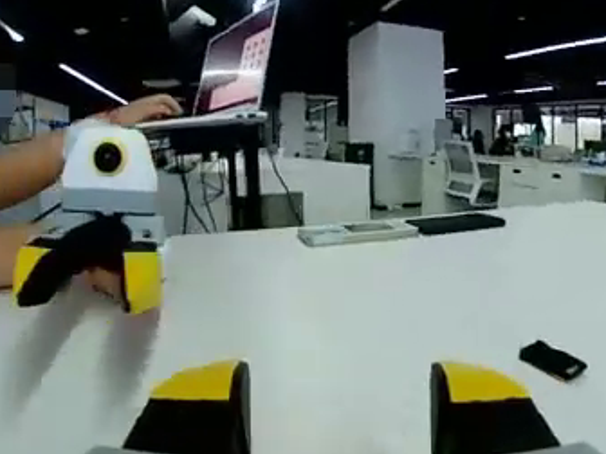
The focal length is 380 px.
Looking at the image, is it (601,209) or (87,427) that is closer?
(87,427)

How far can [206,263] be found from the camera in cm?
40.8

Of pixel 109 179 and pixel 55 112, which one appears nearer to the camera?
pixel 109 179

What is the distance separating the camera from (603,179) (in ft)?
6.496

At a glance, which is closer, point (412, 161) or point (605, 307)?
point (605, 307)

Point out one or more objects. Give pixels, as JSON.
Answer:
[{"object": "stand", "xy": [246, 173]}]

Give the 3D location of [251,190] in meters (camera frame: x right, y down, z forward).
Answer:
(-0.125, -0.089, 0.913)

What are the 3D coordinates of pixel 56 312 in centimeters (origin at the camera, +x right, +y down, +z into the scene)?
(-21.1, 7.5, 26.9)

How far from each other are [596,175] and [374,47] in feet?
11.328

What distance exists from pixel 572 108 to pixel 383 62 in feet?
9.165

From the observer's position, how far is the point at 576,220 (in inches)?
20.77

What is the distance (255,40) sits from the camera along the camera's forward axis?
0.720m

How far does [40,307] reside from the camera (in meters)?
0.274

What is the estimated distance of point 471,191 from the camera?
3039 mm

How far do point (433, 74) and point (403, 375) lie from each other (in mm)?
5144

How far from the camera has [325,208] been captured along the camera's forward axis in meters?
2.008

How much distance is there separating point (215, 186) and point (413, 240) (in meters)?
1.467

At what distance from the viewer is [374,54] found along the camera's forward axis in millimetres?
4521
